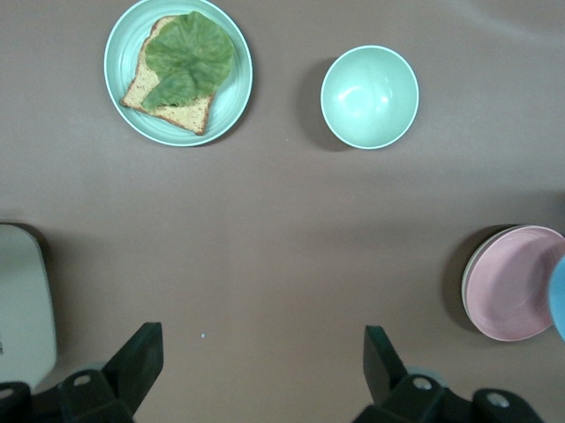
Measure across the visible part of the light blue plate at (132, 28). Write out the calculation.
Actual size ≈ 19.6 cm
Edges: (104, 73), (252, 73)
Apparent size = 252 - 104 = 148 px
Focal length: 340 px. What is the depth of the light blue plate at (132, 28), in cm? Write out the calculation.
Depth = focal length * actual size / apparent size = 340 * 19.6 / 148 = 45.0 cm
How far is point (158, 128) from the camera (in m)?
0.483
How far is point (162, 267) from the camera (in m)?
0.528
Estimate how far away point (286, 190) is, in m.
0.521
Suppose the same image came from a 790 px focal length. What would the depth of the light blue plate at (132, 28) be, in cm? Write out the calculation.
Depth = focal length * actual size / apparent size = 790 * 19.6 / 148 = 104.6 cm
